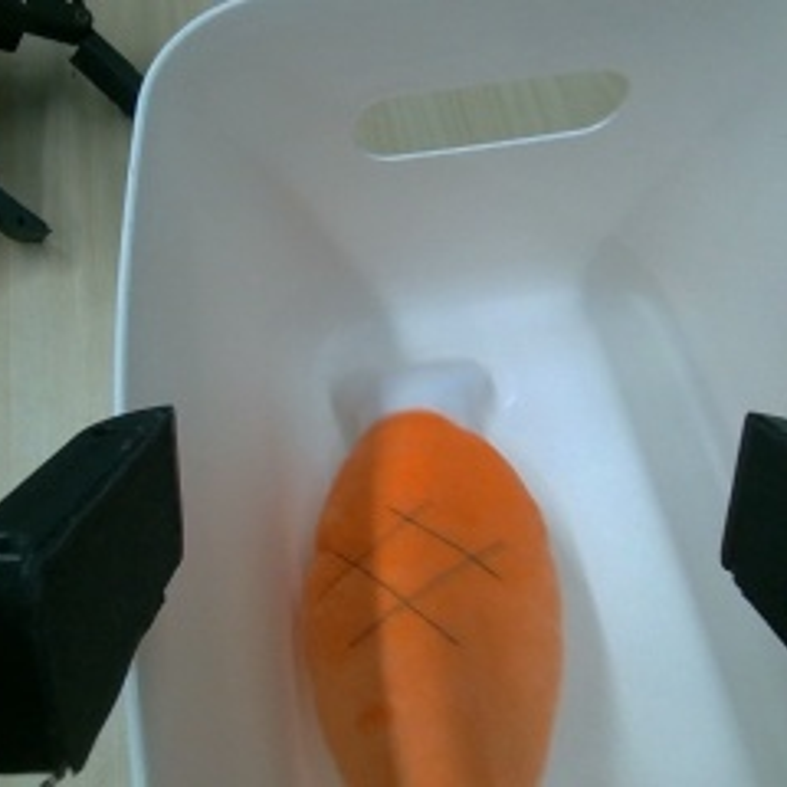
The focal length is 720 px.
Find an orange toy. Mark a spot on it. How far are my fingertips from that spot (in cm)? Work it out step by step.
Where the fingertips would meet: at (438, 434), depth ~ 11.2 cm
Orange toy: at (427, 598), depth ~ 19.6 cm
Forward = object depth - fingertip depth = 19.6 - 11.2 = 8.4 cm
Right of the fingertips ~ 0.4 cm
Down from the fingertips ~ 5.0 cm
Distance = sqrt(forward**2 + right**2 + down**2) = sqrt(8.4**2 + 0.4**2 + 5.0**2) = 9.8 cm
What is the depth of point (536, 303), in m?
0.30
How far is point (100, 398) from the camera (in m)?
0.29
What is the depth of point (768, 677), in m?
0.24
